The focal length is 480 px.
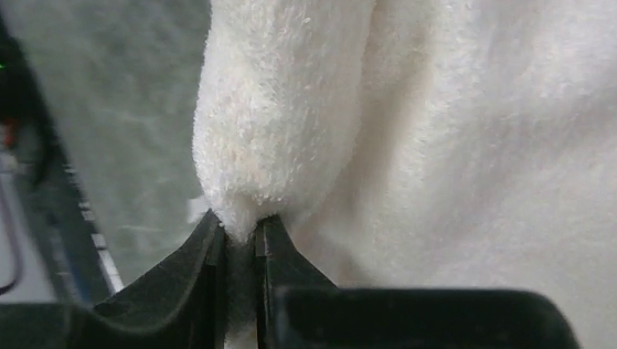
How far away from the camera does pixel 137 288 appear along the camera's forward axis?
82 mm

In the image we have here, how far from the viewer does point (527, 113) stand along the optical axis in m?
0.111

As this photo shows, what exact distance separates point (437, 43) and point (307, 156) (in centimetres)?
4.2

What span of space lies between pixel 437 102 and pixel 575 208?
0.039 metres

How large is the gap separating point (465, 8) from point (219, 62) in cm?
5.8

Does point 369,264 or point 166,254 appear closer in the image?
point 369,264

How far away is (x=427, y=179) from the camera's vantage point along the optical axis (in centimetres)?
12.1

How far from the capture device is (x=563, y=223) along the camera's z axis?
116 mm

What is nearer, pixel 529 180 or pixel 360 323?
pixel 360 323

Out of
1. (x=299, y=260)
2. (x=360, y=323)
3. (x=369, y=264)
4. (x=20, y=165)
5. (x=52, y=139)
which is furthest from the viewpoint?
(x=20, y=165)

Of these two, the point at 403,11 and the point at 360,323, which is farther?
the point at 403,11

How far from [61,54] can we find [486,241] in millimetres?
331

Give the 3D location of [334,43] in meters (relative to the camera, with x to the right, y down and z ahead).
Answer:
(0.006, -0.029, 0.108)

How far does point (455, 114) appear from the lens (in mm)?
114

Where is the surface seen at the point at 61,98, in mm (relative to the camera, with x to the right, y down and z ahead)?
(-190, -58, 350)

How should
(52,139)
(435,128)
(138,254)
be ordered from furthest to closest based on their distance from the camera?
(52,139) > (138,254) > (435,128)

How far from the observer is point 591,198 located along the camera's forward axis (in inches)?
4.43

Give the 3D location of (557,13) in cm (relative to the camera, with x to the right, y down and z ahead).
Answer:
(5.4, -3.5, 10.7)

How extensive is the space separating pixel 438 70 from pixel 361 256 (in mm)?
57

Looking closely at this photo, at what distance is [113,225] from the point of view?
0.320 meters

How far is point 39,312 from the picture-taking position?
3.2 cm

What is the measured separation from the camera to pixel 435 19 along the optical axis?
0.117 meters
